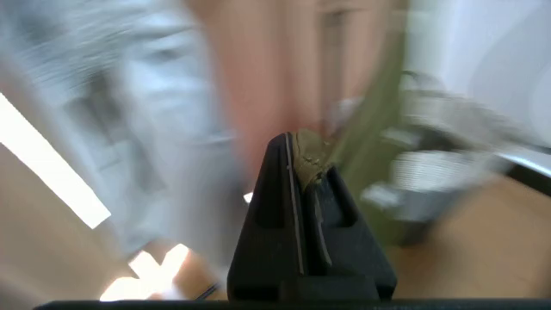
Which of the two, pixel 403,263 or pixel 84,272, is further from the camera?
Pixel 403,263
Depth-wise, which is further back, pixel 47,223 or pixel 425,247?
Pixel 425,247
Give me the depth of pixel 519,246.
About 38.5 inches
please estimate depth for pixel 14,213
About 25.6 inches
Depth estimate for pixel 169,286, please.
About 40.4 inches
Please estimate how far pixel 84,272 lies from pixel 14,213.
About 11.6 inches
